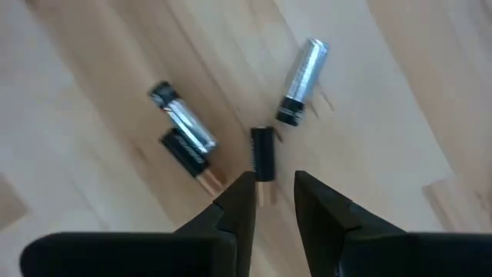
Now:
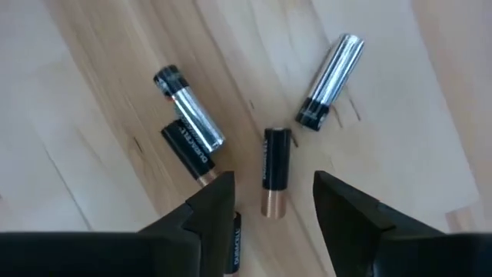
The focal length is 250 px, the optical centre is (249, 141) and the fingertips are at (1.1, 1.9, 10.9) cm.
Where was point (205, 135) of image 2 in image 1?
[199, 139]
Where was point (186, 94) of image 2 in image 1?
[179, 106]
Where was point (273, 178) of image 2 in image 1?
[262, 172]
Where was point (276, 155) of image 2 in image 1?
[263, 151]
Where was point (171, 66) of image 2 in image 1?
[164, 82]
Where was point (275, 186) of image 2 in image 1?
[265, 178]
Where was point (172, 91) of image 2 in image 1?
[167, 104]
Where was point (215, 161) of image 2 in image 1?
[210, 161]
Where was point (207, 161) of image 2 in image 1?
[204, 162]
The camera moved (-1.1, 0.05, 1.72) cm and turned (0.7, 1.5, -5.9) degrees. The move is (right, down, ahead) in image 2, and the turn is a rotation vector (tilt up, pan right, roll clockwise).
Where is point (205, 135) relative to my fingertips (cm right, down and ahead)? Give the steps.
In image 1: (199, 139)
Lens distortion: small
Without the rotation = (199, 139) rotated by (-0.7, -1.5, 5.9) degrees = (192, 137)
Parallax in x = 192 - 205 = -13 px
Pixels from centre = 192 - 249 = -57 px
Depth = (focal length * move right - pixels from centre * move ahead) / parallax = (250 * (-1.1) - (-57) * 1.72) / (-13) = (-275 - (-98.04)) / (-13) = -176.96 / (-13) = 13.6 cm
Right of the camera = (x - centre x) * depth / focal length = (205 - 249) * 13.6 / 250 = -2.4 cm
Down from the camera = (y - centre y) * depth / focal length = (135 - 141) * 13.6 / 250 = -0.3 cm
From the fingertips = (right, down, depth) - fingertips = (-2.4, -0.3, 13.6) - (1.1, 1.9, 10.9) = (-3.5, -2.2, 2.7) cm
Between the fingers? no
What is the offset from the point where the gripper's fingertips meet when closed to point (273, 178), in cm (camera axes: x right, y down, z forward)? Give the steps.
In image 1: (262, 172)
Lens distortion: small
Without the rotation = (262, 172) rotated by (-0.7, -1.5, 5.9) degrees = (252, 176)
Parallax in x = 252 - 273 = -21 px
Pixels from centre = 252 - 249 = 3 px
Depth = (focal length * move right - pixels from centre * move ahead) / parallax = (250 * (-1.1) - 3 * 1.72) / (-21) = (-275 - 5.16) / (-21) = -280.16 / (-21) = 13.3 cm
Right of the camera = (x - centre x) * depth / focal length = (273 - 249) * 13.3 / 250 = 1.3 cm
Down from the camera = (y - centre y) * depth / focal length = (178 - 141) * 13.3 / 250 = 2.0 cm
From the fingertips = (right, down, depth) - fingertips = (1.3, 2.0, 13.3) - (1.1, 1.9, 10.9) = (0.2, 0.1, 2.4) cm
Between the fingers? no
